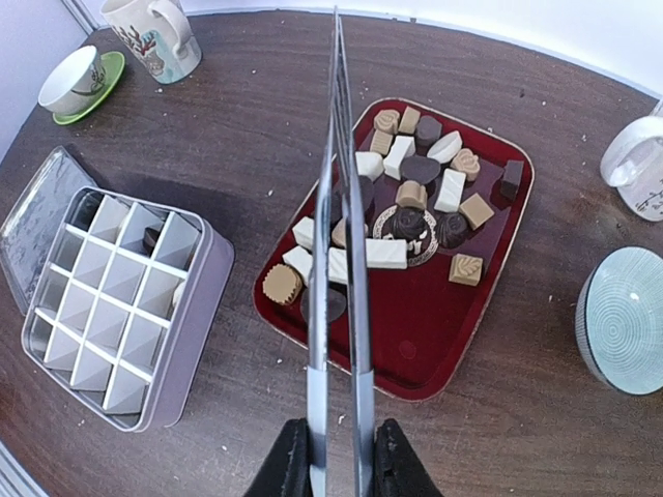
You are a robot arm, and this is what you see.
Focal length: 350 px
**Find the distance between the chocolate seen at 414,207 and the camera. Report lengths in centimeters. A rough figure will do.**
29

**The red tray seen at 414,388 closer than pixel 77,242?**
yep

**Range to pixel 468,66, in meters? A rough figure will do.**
0.35

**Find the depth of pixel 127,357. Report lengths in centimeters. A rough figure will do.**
24

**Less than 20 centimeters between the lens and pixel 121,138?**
nope

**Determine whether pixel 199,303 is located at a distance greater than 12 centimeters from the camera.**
yep

